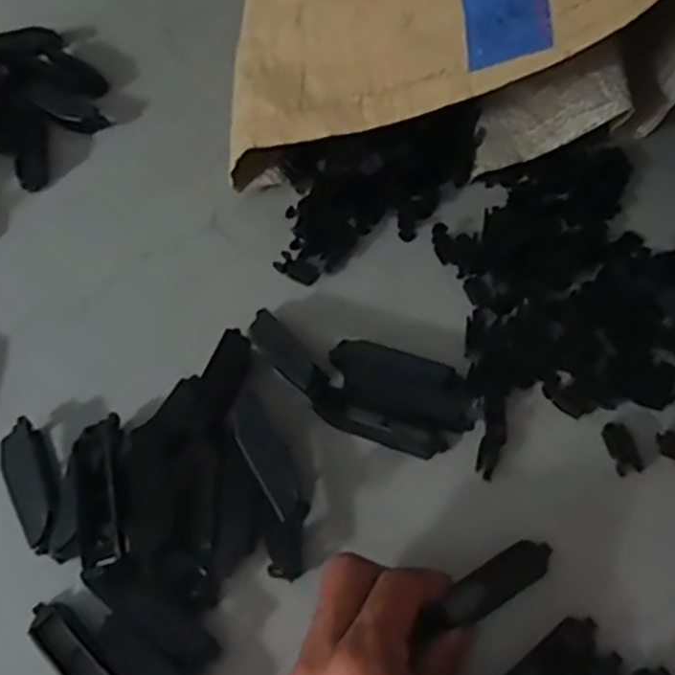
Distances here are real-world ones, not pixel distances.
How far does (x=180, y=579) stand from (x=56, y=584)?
2.67 inches

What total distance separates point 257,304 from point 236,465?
0.344 ft

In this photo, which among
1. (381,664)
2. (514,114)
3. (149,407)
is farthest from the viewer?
(514,114)

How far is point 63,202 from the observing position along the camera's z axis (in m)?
0.509

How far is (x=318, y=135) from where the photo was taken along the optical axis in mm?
444

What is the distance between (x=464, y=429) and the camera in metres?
0.391

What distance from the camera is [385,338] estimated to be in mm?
432

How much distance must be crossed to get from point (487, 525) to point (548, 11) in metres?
0.281

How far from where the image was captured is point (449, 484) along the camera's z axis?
0.384m

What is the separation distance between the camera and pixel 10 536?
393mm

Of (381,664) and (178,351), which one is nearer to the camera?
(381,664)

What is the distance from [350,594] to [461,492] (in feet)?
0.306

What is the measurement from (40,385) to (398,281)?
8.65 inches

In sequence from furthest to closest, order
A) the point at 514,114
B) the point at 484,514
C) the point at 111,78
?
the point at 111,78 > the point at 514,114 > the point at 484,514

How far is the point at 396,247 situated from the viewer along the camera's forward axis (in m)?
0.465

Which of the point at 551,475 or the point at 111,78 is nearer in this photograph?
the point at 551,475

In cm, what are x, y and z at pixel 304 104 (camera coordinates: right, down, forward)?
(-2.1, -15.1, 46.1)

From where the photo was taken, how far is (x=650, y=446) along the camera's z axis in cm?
38.0

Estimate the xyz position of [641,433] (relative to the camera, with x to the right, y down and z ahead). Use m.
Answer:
(0.164, 0.052, 0.383)

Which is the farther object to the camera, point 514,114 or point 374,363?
point 514,114

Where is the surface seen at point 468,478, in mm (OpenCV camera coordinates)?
(70, 74, 384)

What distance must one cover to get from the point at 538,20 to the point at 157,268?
10.92 inches

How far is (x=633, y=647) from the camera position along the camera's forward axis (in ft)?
1.090
